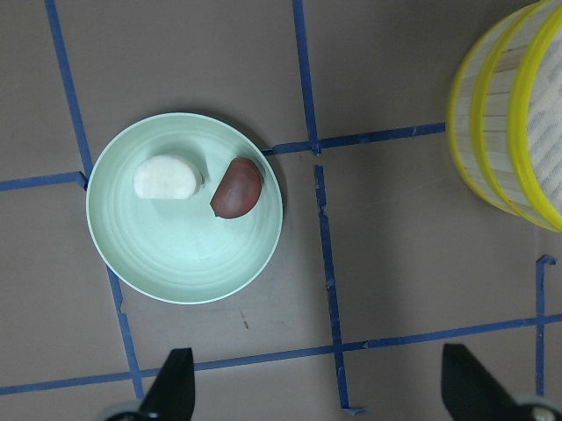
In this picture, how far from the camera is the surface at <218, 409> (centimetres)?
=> 49 cm
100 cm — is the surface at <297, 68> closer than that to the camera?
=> yes
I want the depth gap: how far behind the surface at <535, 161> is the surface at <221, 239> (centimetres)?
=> 10 cm
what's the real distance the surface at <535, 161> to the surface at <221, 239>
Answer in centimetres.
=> 31 cm
